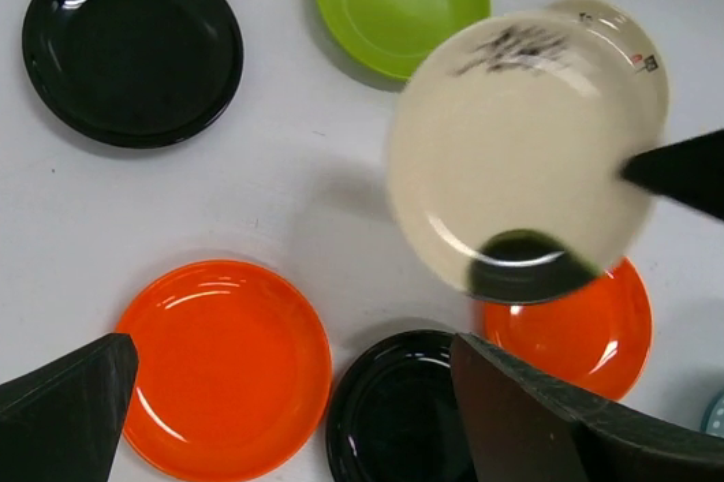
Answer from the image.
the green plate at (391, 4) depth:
0.437 m
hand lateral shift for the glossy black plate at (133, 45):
left: 0.122 m
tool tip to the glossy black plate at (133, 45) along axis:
0.297 m
